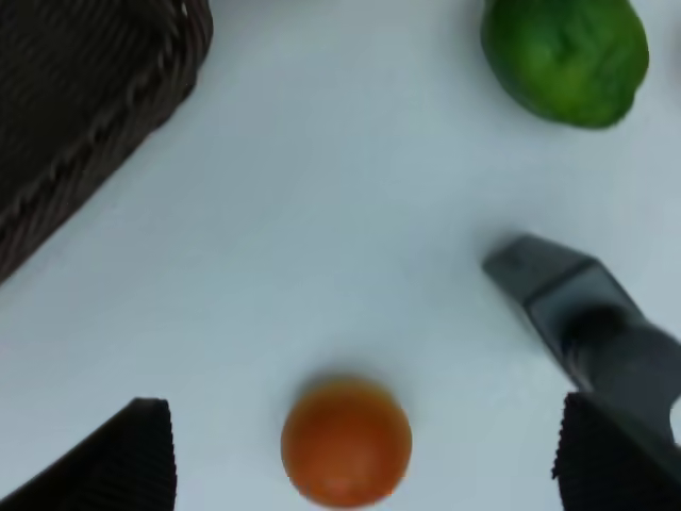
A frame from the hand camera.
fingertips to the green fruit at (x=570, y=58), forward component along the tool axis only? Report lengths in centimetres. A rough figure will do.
18 cm ahead.
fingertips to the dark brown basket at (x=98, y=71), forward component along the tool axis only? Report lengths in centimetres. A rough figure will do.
23 cm ahead.
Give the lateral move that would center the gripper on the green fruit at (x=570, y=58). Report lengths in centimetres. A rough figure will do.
It comes to 9 cm right.
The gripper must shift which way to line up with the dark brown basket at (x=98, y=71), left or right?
Hmm, left.
